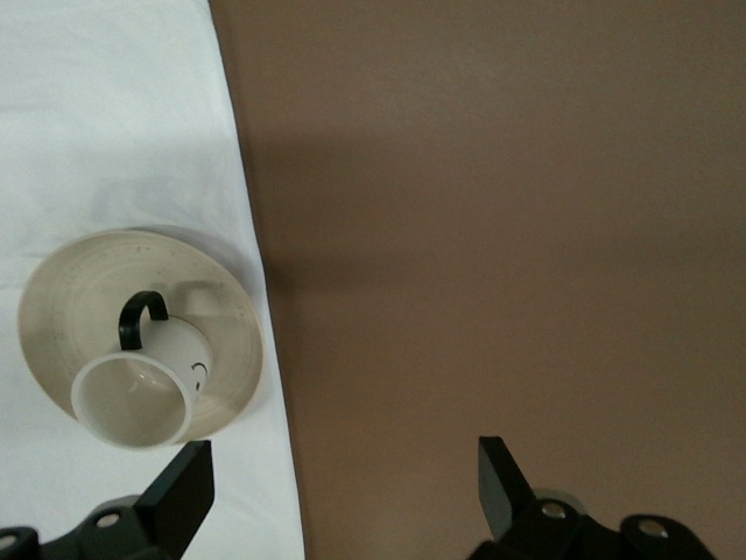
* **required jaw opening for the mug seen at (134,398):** 80 mm
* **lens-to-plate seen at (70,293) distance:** 420 mm
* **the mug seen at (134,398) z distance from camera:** 444 mm
